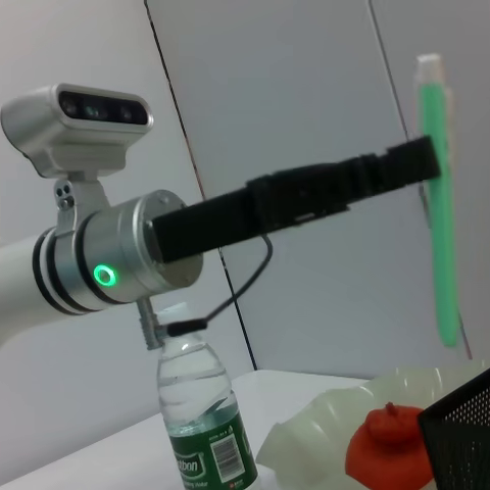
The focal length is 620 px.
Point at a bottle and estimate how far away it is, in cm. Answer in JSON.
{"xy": [199, 405], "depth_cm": 47.9}
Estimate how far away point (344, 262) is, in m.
0.737
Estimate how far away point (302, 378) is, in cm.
84.7
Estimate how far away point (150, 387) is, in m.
0.898
